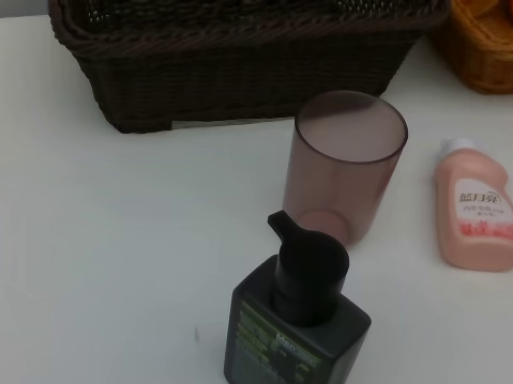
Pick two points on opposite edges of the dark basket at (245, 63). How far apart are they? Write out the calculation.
Real size: about 26.1 cm
Edge pixels: (79, 66), (400, 66)
Size in pixels = 400 - 79 = 321 px
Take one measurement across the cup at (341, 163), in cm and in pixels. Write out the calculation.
Real size: about 6.8 cm
Edge pixels: (291, 142), (387, 183)
Size in pixels = sqrt((387 - 291)^2 + (183 - 142)^2) = 104 px
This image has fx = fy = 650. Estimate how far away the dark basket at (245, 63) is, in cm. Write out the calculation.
Distance from the camera = focal length * real size / size in pixels = 650 * 26.1 / 321 = 52.9 cm
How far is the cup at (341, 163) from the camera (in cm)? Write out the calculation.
Distance from the camera = focal length * real size / size in pixels = 650 * 6.8 / 104 = 42.5 cm
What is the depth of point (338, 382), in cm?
35.5
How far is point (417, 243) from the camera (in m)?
0.503
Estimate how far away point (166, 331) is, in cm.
44.8
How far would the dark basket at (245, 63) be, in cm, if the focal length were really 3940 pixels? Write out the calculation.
Distance from the camera = focal length * real size / size in pixels = 3940 * 26.1 / 321 = 320.4 cm
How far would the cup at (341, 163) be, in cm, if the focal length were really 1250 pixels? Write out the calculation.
Distance from the camera = focal length * real size / size in pixels = 1250 * 6.8 / 104 = 81.7 cm
